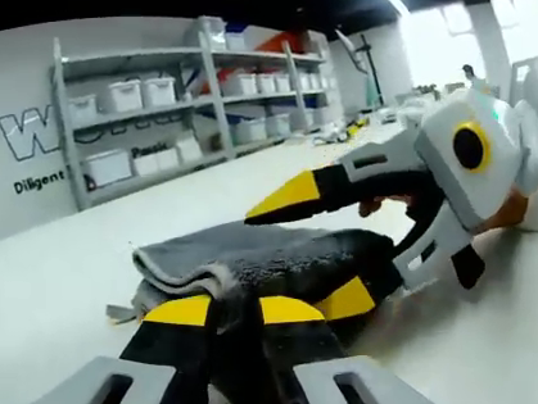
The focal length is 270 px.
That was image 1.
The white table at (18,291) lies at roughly 0.9 feet from the camera.
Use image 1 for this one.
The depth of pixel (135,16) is 9.1 feet.
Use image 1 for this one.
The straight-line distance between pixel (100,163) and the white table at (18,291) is 7.5 feet.
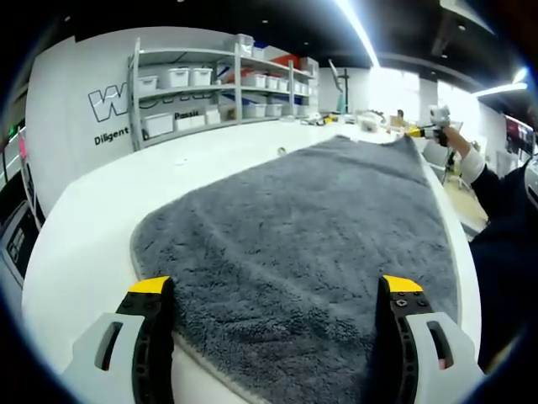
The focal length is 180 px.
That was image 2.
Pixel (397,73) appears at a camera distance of 11.4 feet.
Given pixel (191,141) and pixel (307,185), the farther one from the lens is pixel (191,141).
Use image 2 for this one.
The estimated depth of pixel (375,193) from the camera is 0.7 feet.
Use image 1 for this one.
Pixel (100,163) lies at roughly 7.1 feet from the camera.
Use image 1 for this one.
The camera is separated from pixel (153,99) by 8.1 feet.
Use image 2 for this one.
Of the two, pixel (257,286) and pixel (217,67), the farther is pixel (217,67).
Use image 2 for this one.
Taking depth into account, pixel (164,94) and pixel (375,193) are 7.7 feet apart.
